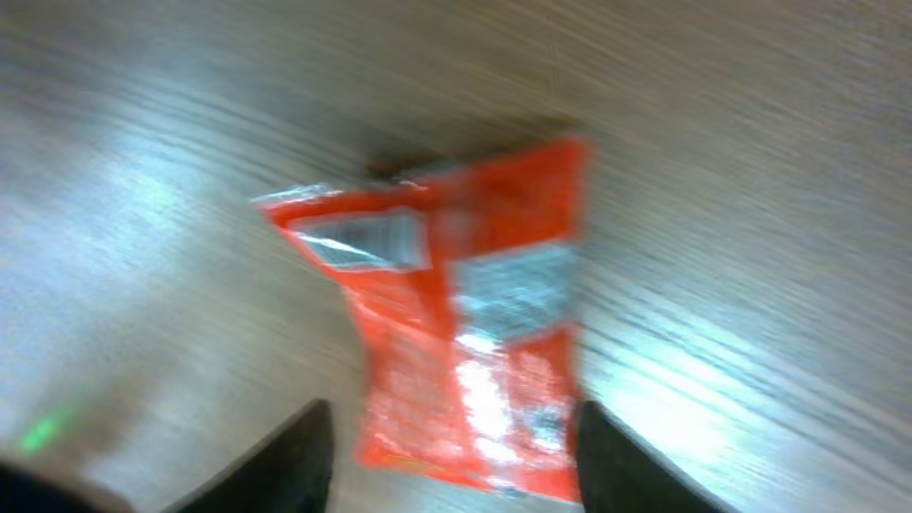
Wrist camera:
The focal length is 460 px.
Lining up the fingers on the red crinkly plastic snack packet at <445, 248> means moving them 0.3 centimeters to the left and 0.7 centimeters up.
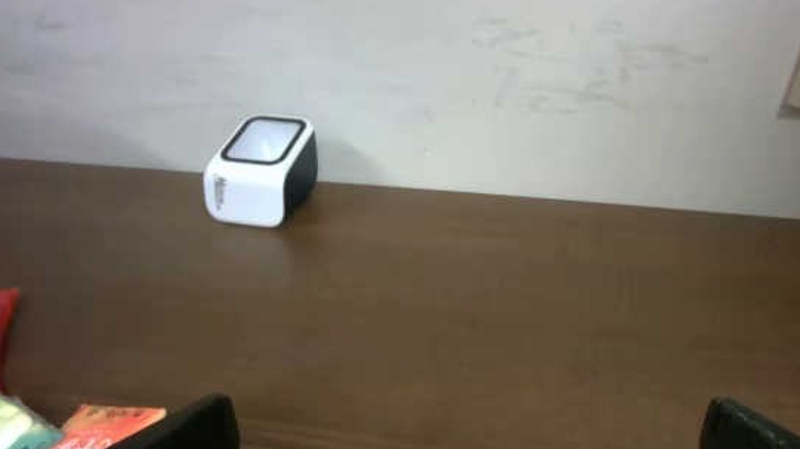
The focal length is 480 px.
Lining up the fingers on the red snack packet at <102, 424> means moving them 19.8 centimeters to the left and 12.4 centimeters down.
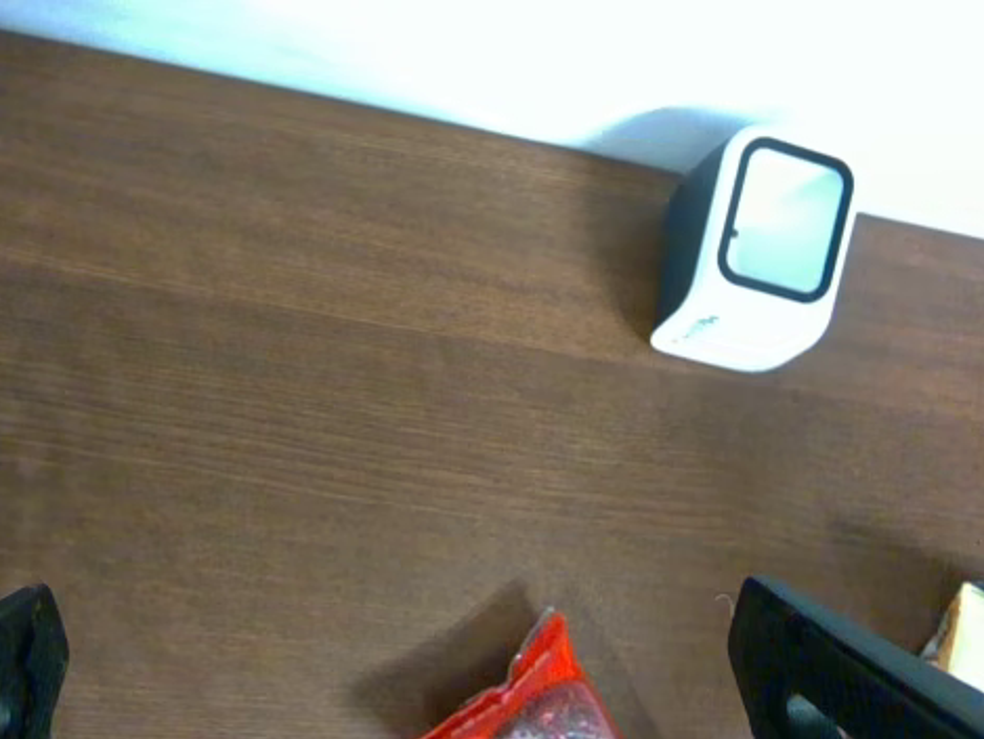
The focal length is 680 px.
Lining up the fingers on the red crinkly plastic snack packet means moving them 6.4 centimeters to the right and 22.1 centimeters down.
